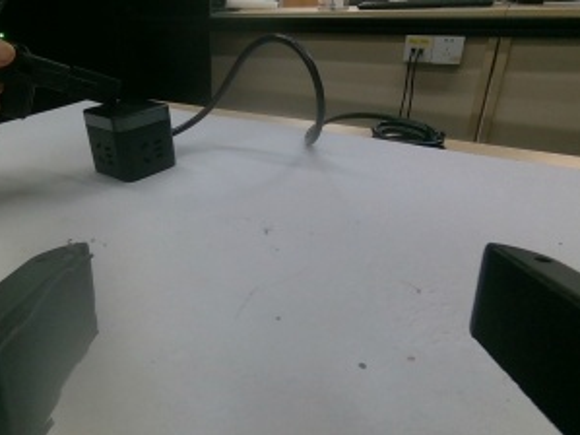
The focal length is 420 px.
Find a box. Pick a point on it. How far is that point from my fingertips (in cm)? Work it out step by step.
Where the fingertips would meet: pixel (277, 257), depth ~ 11.2 cm
Box: pixel (128, 136), depth ~ 35.1 cm
Forward = object depth - fingertip depth = 35.1 - 11.2 = 23.9 cm
Right of the fingertips ~ -10.4 cm
Down from the fingertips ~ -8.6 cm
Total distance = sqrt(forward**2 + right**2 + down**2) = sqrt(23.9**2 + (-10.4)**2 + (-8.6)**2) = 27.4 cm
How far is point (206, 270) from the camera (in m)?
0.248
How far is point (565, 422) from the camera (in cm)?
7.5
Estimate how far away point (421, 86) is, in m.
1.388
